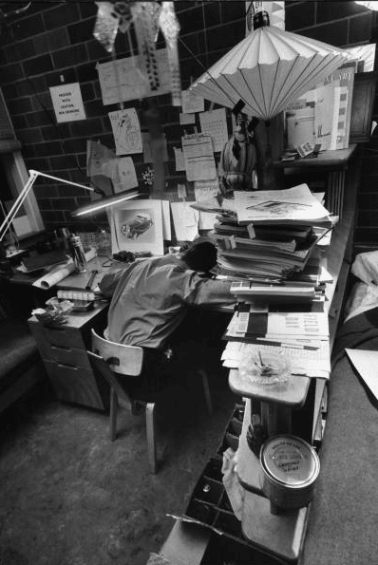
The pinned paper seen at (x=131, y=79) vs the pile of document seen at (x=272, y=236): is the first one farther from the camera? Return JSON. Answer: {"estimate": true}
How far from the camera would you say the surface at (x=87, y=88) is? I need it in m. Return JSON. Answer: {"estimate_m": 2.442}
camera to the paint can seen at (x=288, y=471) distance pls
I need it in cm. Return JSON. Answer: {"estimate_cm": 107.4}
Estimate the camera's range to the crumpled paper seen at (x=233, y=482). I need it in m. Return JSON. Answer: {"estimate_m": 1.456}
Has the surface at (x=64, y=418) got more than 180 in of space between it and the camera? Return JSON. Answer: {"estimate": false}
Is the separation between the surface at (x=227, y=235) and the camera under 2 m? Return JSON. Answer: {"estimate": true}
